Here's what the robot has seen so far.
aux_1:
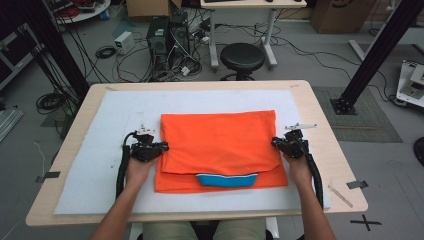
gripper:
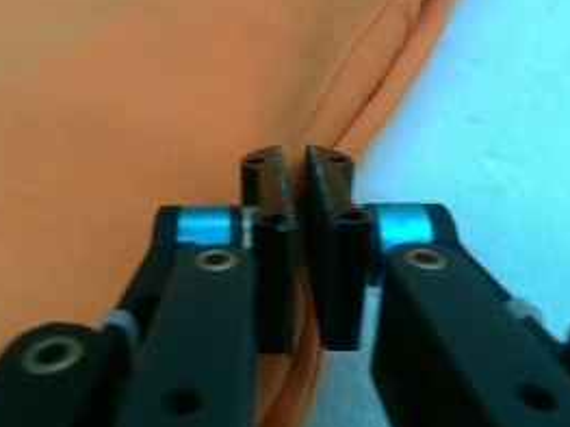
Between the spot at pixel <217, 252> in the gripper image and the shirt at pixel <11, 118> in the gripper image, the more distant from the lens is the shirt at pixel <11, 118> in the gripper image.
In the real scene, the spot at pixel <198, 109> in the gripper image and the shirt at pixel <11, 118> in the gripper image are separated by 5.5 centimetres, point to point.
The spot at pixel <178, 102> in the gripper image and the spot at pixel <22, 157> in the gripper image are 4.5 centimetres apart.
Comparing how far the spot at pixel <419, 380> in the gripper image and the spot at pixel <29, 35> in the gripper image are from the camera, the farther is the spot at pixel <29, 35> in the gripper image.
